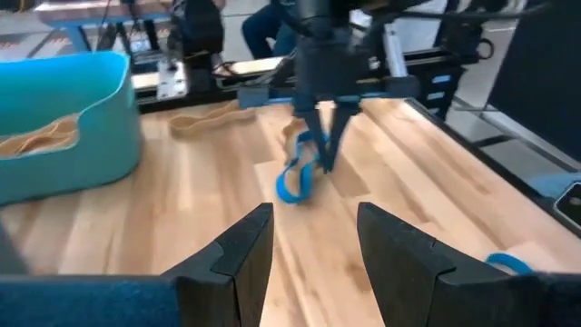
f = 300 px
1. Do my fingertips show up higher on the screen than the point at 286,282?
Yes.
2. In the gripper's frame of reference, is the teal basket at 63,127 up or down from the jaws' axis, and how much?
Down 1.2 in.
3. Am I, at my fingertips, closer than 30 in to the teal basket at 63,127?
Yes.
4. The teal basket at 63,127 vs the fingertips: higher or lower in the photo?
Higher.
